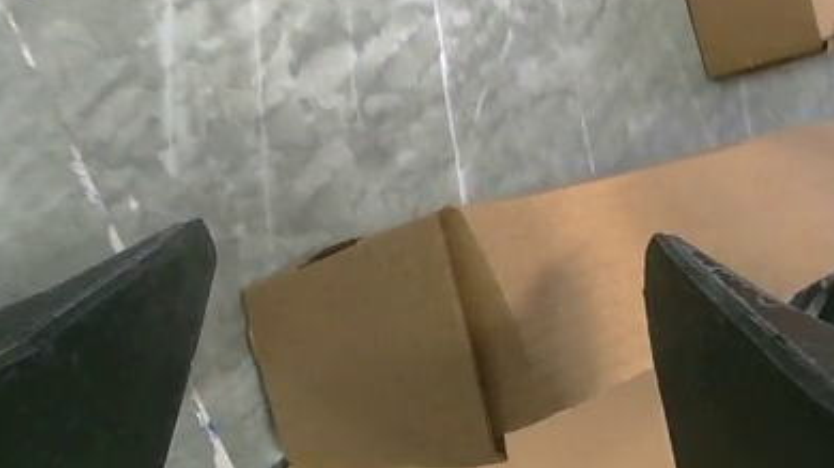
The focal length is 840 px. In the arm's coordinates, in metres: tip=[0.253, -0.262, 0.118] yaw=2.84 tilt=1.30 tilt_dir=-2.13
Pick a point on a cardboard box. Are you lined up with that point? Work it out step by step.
Cardboard box: at (467, 336)
Spot straight below the gripper: (171, 302)
Error right in the image ≈ 0.022 m
Error up in the image ≈ -0.013 m
Image right, in the arm's axes = (cos(yaw), sin(yaw)) = (cos(2.84), sin(2.84)) = (-0.955, 0.297)
Image up, in the arm's axes = (-sin(yaw), cos(yaw)) = (-0.297, -0.955)
Move = error right · image right + error up · image up = 0.022 · (-0.955, 0.297) + (-0.013) · (-0.297, -0.955) = (-0.017, 0.019) m
Target = tip + move = (0.253, -0.262) + (-0.017, 0.019) = (0.236, -0.243) m
Distance to move = √((-0.017)² + 0.019²) = 0.025 m
Lined up (within 0.02 m)? 0.025 ≥ 0.02, so no
